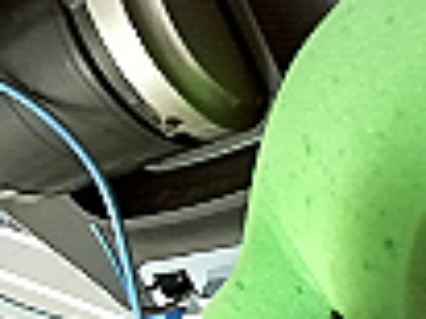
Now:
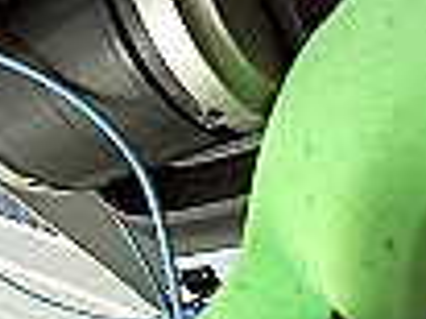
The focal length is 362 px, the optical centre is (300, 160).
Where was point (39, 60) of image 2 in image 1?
[1, 68]
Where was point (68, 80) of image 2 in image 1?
[30, 88]
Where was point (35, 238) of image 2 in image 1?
[16, 241]
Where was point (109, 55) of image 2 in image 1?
[68, 66]
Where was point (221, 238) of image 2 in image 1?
[194, 242]
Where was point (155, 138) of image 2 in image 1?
[117, 146]
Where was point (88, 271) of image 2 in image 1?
[71, 274]
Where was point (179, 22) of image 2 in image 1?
[134, 35]
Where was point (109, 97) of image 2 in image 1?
[69, 105]
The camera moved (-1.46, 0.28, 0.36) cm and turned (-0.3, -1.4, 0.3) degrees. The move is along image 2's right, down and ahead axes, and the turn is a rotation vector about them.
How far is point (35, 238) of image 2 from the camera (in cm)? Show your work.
Same point in image 1: (16, 241)
Lens distortion: small
Corrected for the turn = (16, 241) rotated by (0.3, 1.4, -0.3) degrees = (31, 239)
Shift in x = 31 - 35 = -4 px, too small to triangulate
Depth ≈ 92.4 cm
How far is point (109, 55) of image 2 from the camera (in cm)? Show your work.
Same point in image 1: (68, 66)
Lens distortion: small
Corrected for the turn = (68, 66) rotated by (0.3, 1.4, -0.3) degrees = (80, 67)
Shift in x = 80 - 109 = -29 px
Pixels from centre = 80 - 300 = -220 px
Depth = (focal length × move right - pixels from centre × move ahead) / shift = (362 × (-1.46) - (-220) × 0.36) / (-29) = (-528.52 - (-79.2)) / (-29) = -449.32 / (-29) = 15.5 cm
